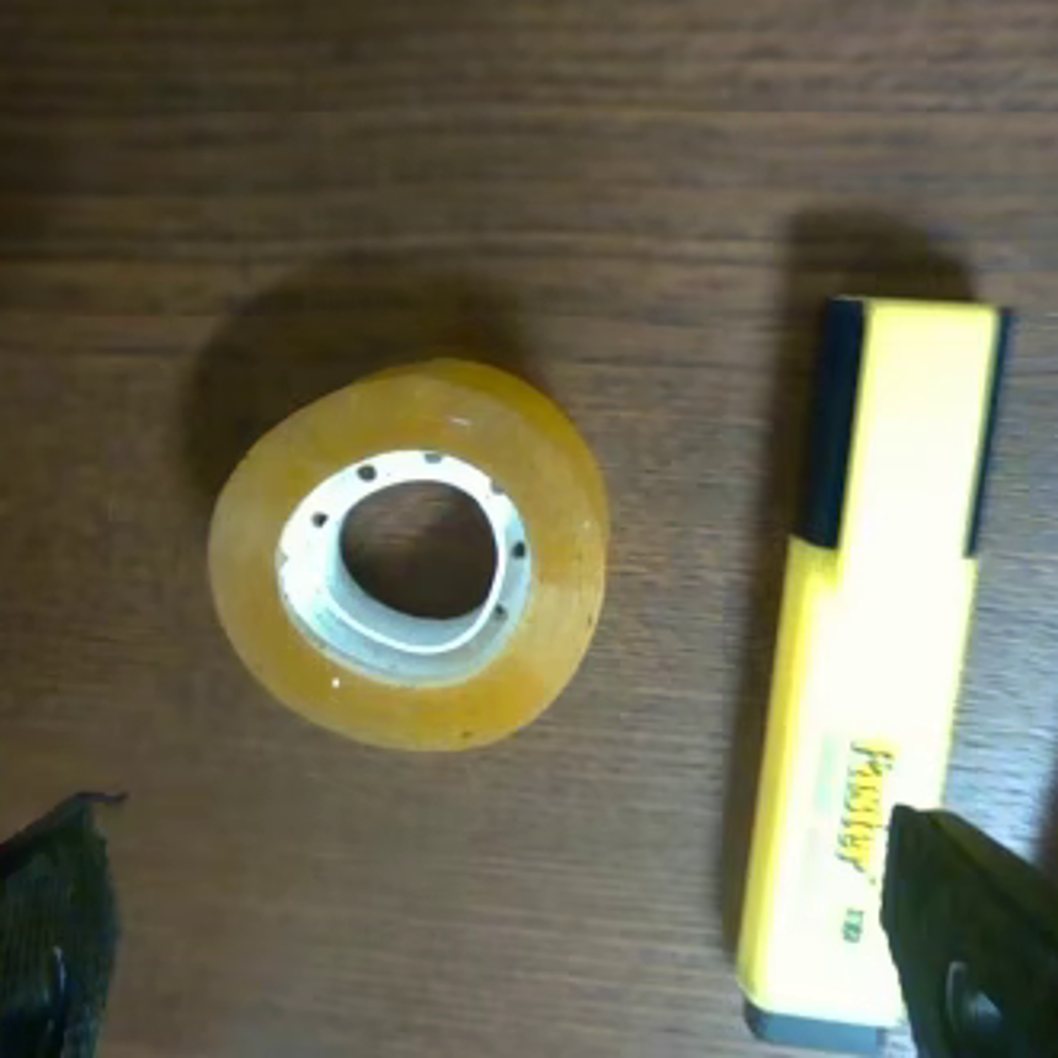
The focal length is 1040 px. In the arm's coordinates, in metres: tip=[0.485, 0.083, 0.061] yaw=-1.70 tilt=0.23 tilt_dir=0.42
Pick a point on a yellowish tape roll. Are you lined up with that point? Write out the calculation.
Yellowish tape roll: at (423, 685)
Going straight down, the gripper lands at: (553, 646)
Offset right in the picture: about -0.018 m
Offset up in the picture: about -0.007 m
Picture right, in the arm's axes = (cos(yaw), sin(yaw)) = (cos(-1.70), sin(-1.70)) = (-0.129, -0.992)
Picture up, in the arm's axes = (-sin(yaw), cos(yaw)) = (0.992, -0.129)
Move = offset right * picture right + offset up * picture up = -0.018 * (-0.129, -0.992) + (-0.007) * (0.992, -0.129) = (-0.005, 0.019) m
New position = tip + move = (0.485, 0.083) + (-0.005, 0.019) = (0.480, 0.102) m
Distance to move = sqrt((-0.005)^2 + 0.019^2) = 0.01965 m
Lined up (within 0.02 m)? 0.01965 < 0.02, so yes
